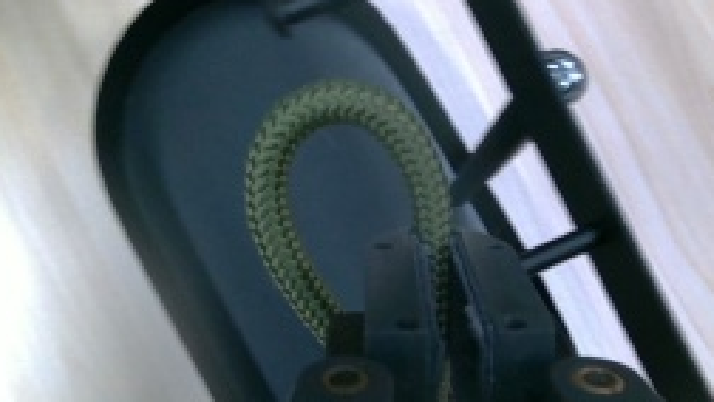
1. So which is further, pixel (137, 400) or pixel (687, 394)?
Pixel (137, 400).
2. If I'm looking through this camera, how far away is pixel (216, 35)? (in cm)
31.7cm.
3. Tell me which of pixel (106, 179) and pixel (627, 261) is more distant from the lens.
Pixel (106, 179).
4. How far is pixel (687, 394) located from pixel (182, 264)? (in cm)
25.5cm.
5. Give me the range from the camera to pixel (154, 233). (in cm)
30.8cm.
6. If I drew a straight line from pixel (154, 233) to pixel (627, 261), how long would it be? (in cm)
24.6cm.
7. Pixel (182, 264) closer than 70cm to the lens? Yes or no?
Yes.
8. Pixel (137, 400) and pixel (106, 179): distance? (in cm)
10.9cm.
